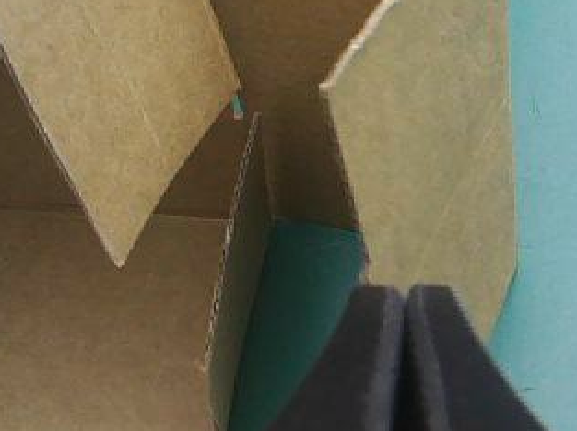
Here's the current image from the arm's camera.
> Where along the depth axis is the surface at 546,396, counting from the camera? A rough figure will do.
0.33 meters
> Distance, the surface at 172,325 to the surface at 419,168? A rough figure will do.
0.18 meters
> Could you estimate how far the surface at 242,166 is from the camera? A rough figure will do.
0.33 meters
> Estimate depth: the surface at 445,102. A rough figure will do.
0.24 meters
